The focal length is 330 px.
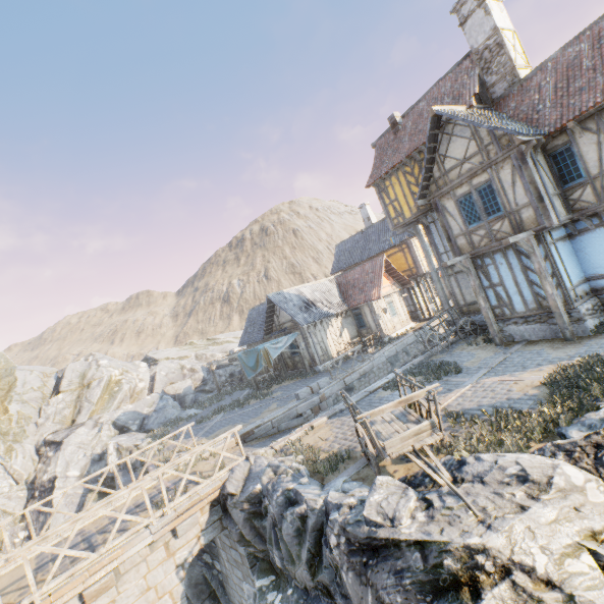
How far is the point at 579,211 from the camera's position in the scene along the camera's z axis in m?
11.4

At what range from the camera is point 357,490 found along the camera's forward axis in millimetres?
7041

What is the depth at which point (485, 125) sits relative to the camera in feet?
37.8

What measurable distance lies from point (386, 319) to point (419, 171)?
1175 centimetres

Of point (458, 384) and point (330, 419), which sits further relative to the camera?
point (330, 419)

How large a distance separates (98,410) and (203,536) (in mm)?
20290

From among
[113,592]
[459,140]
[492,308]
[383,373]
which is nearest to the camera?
[113,592]

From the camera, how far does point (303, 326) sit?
22.5m

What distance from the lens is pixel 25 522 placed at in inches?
760

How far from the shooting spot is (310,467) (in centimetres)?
904

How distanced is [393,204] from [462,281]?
18.8 feet

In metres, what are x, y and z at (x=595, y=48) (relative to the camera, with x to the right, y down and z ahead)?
(9.70, -8.39, 10.72)

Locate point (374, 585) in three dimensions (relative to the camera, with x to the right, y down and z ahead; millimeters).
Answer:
(1185, 4638, 5448)

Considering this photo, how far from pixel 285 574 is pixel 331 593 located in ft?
7.44

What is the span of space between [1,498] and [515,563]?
27.1 metres

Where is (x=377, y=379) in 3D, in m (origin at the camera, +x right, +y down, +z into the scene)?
(4.56, 4.68, 19.87)

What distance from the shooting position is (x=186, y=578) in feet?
40.9

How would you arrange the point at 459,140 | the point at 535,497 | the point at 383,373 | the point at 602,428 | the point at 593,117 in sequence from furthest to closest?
the point at 383,373 > the point at 459,140 > the point at 593,117 > the point at 602,428 > the point at 535,497

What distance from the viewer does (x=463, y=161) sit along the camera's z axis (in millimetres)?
13084

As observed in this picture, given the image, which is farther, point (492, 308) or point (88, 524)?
point (492, 308)

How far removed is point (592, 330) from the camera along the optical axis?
1126 centimetres

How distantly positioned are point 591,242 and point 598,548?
11285mm

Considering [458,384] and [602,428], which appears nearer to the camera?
[602,428]
